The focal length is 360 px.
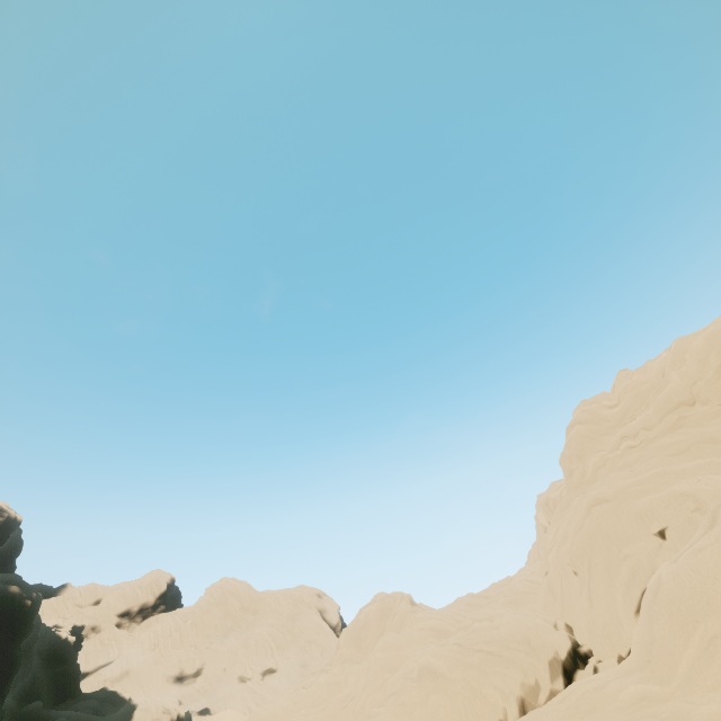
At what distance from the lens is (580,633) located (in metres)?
15.9

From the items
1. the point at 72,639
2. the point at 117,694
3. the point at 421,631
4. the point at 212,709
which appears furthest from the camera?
the point at 212,709

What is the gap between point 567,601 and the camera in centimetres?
1764

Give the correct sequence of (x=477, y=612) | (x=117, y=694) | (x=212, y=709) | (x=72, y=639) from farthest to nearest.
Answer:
(x=212, y=709), (x=72, y=639), (x=117, y=694), (x=477, y=612)

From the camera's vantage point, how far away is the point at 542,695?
12.7 meters

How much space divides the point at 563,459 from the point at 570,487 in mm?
2175

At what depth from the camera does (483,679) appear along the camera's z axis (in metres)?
13.3

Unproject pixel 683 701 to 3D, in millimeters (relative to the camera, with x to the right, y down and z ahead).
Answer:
(7274, 7681, 8125)

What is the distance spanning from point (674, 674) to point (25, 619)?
53.5m

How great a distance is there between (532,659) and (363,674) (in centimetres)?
1342

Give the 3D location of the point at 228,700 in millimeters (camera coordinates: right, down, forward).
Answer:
(-23592, 60536, 64250)

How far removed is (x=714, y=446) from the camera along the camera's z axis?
17.4m

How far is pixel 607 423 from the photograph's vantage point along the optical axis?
85.5 feet

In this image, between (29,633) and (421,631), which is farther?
(29,633)

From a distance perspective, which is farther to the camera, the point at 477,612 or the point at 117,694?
the point at 117,694

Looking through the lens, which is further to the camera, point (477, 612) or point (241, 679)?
point (241, 679)

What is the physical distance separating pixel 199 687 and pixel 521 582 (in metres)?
75.1

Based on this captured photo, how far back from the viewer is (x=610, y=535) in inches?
627

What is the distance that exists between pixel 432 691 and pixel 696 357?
23529mm

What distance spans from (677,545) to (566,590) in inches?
227

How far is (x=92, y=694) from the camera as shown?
48.5 metres

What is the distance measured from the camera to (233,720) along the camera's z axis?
6038 centimetres

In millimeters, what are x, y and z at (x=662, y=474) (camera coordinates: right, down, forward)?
(14081, 5323, 16781)
